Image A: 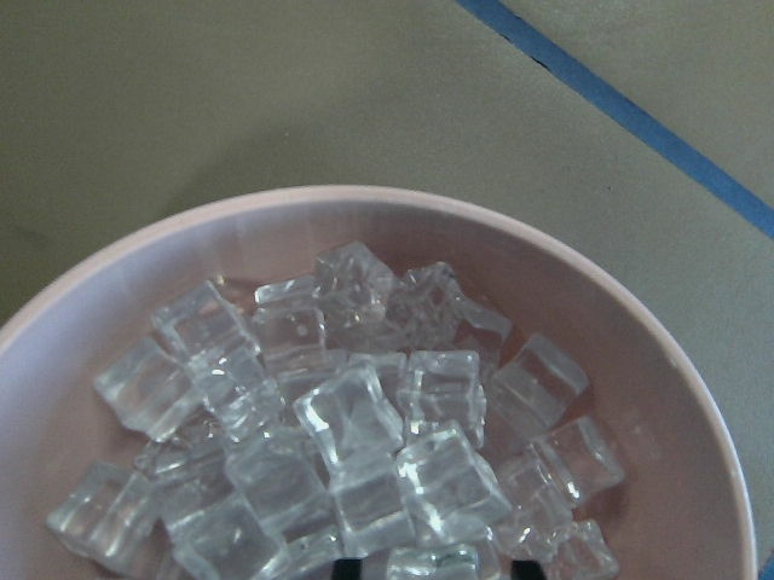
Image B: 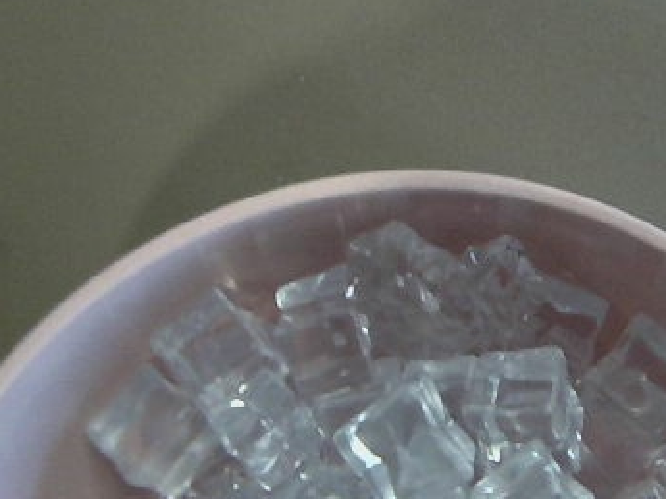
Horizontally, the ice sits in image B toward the left.
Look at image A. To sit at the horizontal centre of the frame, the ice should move right.
